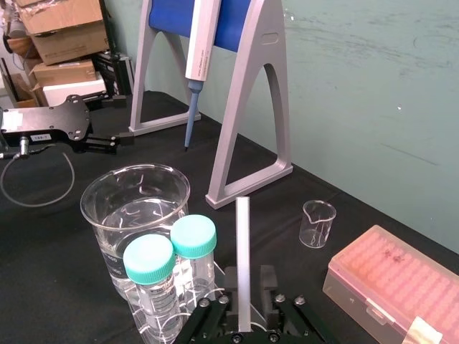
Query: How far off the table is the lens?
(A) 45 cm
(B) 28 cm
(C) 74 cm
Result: B
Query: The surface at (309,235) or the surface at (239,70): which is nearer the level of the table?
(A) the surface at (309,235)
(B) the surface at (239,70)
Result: A
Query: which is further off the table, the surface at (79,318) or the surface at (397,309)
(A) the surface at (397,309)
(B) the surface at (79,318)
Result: A
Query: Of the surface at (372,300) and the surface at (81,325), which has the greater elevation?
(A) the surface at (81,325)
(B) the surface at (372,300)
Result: B
